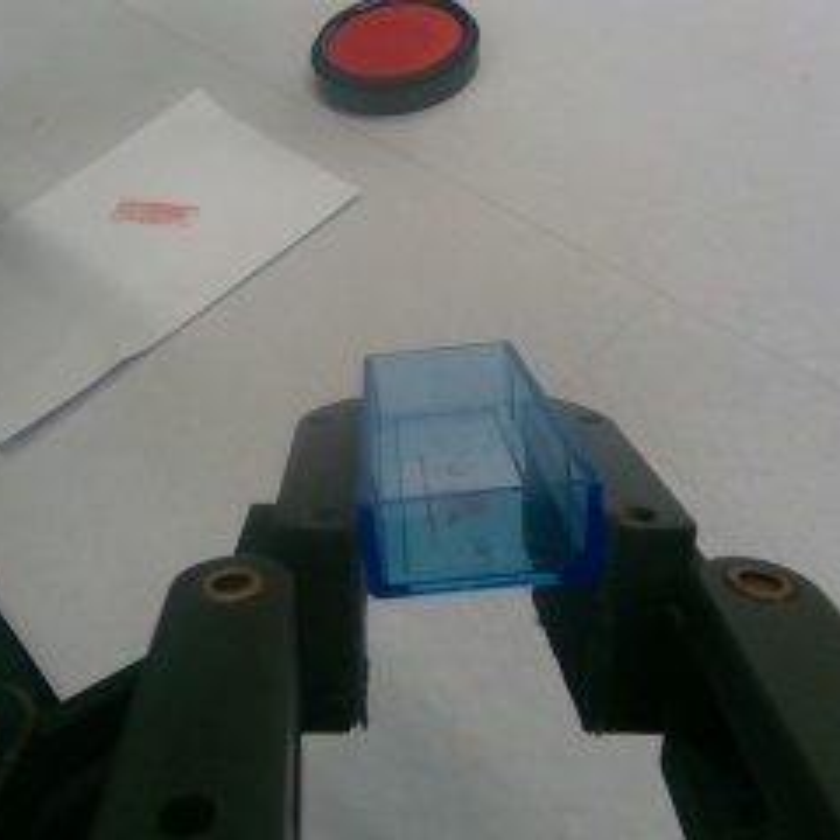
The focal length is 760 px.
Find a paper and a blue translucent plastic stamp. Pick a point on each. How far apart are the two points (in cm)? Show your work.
Paper: pixel (89, 274), depth ≈ 27.3 cm
Blue translucent plastic stamp: pixel (477, 516), depth ≈ 7.7 cm
Difference across the image ≈ 13.0 cm
Depth difference = 27.3 − 7.7 = 19.6 cm
Straight-line distance = √(difference across the image² + depth difference²) = √(13.0² + 19.6²) = 23.5 cm
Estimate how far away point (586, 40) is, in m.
0.311
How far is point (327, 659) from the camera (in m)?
0.077
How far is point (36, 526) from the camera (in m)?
0.217
